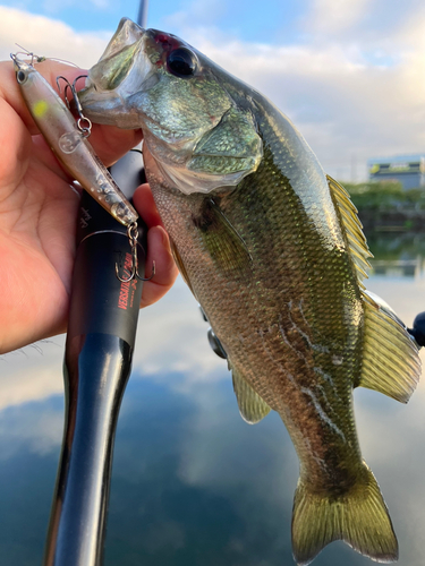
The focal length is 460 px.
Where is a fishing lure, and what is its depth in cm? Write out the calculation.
Pixel: (71, 143)
Endpoints: (13, 54), (128, 224)
Apparent size = √((128 − 13)² + (224 − 54)²) = 205 px
Actual size ≈ 8.3 cm
Depth = focal length × actual size ÷ apparent size = 460 × 8.3 ÷ 205 = 18.6 cm
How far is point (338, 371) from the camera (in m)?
0.208
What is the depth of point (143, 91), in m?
0.191
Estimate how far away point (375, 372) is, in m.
0.216
